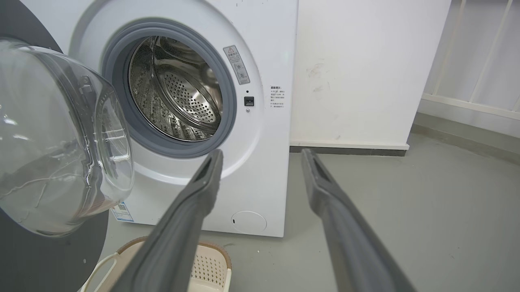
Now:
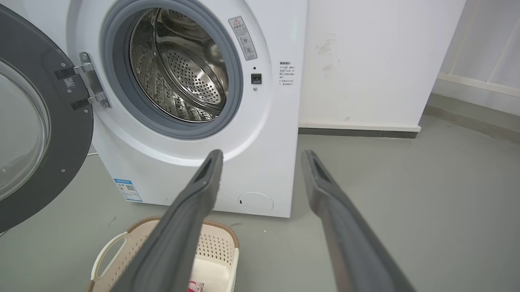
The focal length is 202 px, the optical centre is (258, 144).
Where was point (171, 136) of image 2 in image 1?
[165, 155]
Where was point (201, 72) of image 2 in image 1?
[197, 93]
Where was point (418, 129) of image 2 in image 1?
[407, 147]
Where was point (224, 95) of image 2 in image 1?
[218, 115]
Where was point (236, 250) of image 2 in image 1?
[228, 270]
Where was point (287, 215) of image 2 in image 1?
[281, 234]
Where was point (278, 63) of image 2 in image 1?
[269, 87]
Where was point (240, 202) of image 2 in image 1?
[233, 221]
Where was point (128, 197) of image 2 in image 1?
[119, 217]
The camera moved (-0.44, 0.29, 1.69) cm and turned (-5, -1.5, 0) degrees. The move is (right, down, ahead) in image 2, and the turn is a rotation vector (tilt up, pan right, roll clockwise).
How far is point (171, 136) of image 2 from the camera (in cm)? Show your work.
In image 1: (165, 155)
Lens distortion: small
With the camera's turn undone = (165, 155) rotated by (5, 1.5, 0) degrees = (171, 137)
Shift in y = 137 - 136 = 1 px, too small to triangulate
Estimated depth ≈ 55.9 cm
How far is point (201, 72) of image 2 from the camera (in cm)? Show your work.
In image 1: (197, 93)
Lens distortion: small
With the camera's turn undone = (197, 93) rotated by (5, 1.5, 0) degrees = (201, 74)
Shift in y = 74 - 72 = 2 px, too small to triangulate
Estimated depth ≈ 82.2 cm
